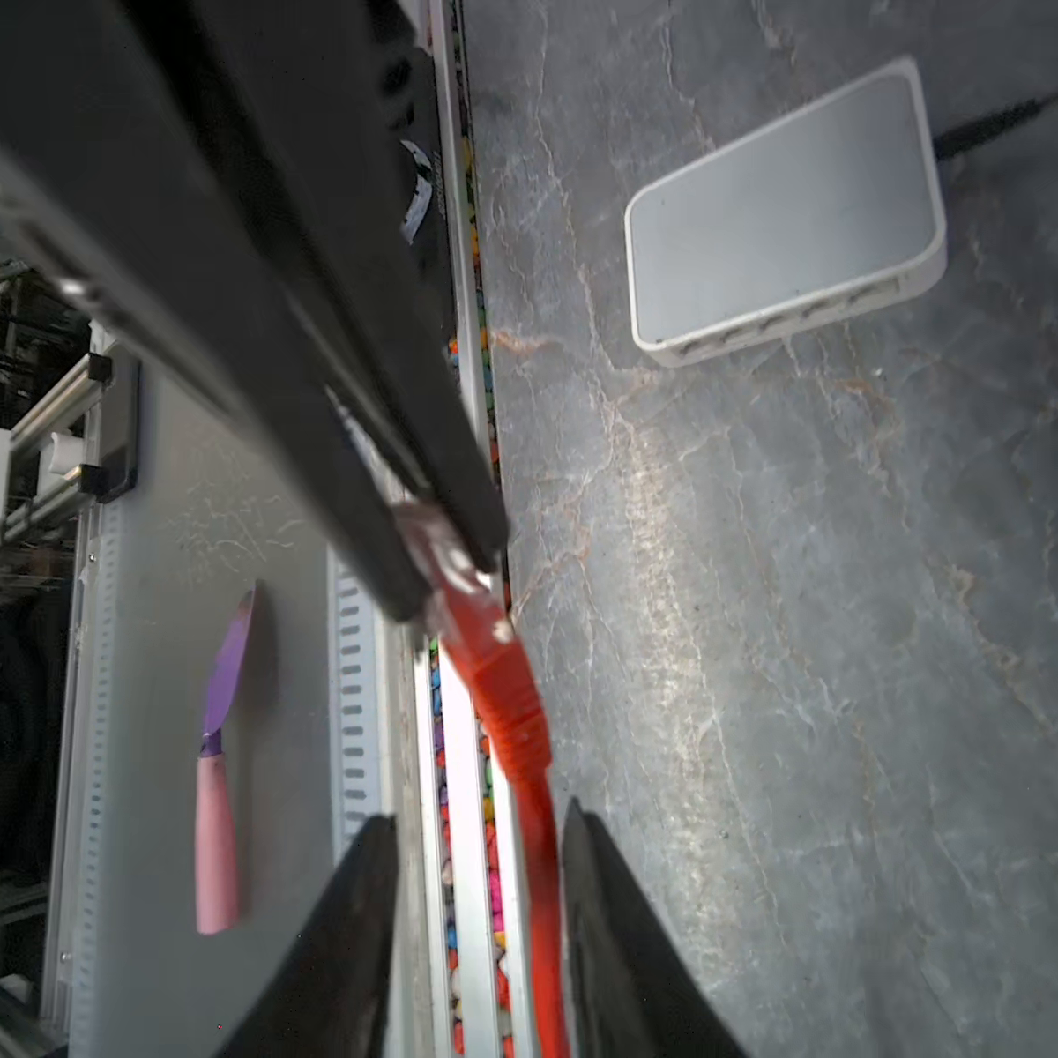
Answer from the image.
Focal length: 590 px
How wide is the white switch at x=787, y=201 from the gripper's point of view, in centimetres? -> It measures about 7.4cm.
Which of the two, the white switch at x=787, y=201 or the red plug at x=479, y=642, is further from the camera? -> That's the white switch.
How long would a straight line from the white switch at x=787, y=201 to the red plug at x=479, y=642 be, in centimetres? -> Straight line: 21.1cm.
